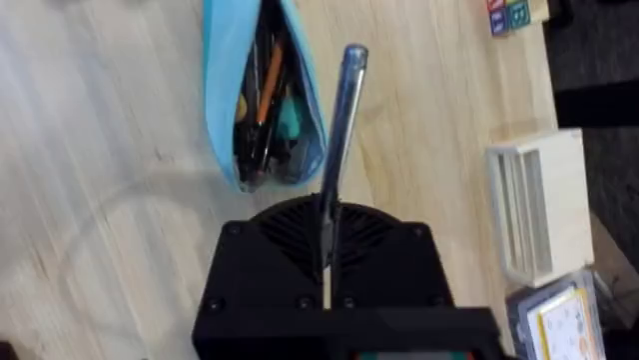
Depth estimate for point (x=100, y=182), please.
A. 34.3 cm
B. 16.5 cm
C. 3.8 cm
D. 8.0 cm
A. 34.3 cm
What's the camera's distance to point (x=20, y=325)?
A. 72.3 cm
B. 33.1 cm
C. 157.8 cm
B. 33.1 cm
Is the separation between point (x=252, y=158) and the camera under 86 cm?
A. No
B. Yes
B. Yes
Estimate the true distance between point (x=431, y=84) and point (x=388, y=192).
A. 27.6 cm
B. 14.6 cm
B. 14.6 cm
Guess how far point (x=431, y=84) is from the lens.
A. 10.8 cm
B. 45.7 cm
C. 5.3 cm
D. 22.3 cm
B. 45.7 cm
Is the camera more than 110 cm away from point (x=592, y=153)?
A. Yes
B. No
A. Yes
